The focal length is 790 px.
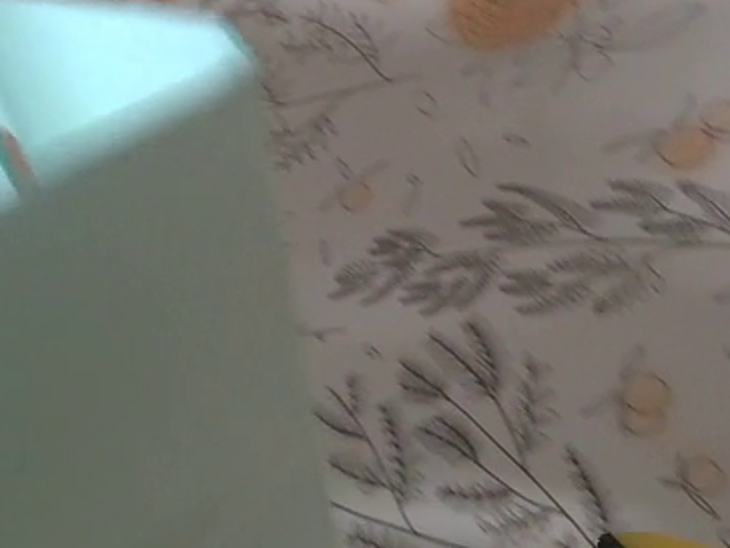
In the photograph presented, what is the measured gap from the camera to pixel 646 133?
0.629 feet

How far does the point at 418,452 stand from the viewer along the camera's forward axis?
7.40 inches

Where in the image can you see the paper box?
(95,456)

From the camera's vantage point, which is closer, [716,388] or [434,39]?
[716,388]

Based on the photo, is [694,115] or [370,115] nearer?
[694,115]

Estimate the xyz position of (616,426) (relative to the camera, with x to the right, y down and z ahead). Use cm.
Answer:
(5.4, 3.3, 16.8)

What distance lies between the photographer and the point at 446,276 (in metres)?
0.20

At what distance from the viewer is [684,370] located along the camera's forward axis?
0.17 meters

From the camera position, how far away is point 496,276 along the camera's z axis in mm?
197

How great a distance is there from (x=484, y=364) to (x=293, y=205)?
0.08m

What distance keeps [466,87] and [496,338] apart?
0.08m

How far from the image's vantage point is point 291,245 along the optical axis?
0.23 m

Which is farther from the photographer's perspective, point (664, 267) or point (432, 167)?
point (432, 167)

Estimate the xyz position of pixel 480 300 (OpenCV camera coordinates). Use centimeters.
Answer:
(2.9, 0.6, 19.6)

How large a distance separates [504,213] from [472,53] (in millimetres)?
56

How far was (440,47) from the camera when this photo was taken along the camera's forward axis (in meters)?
0.23

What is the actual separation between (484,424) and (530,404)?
1.2cm

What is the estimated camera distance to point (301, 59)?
263 mm
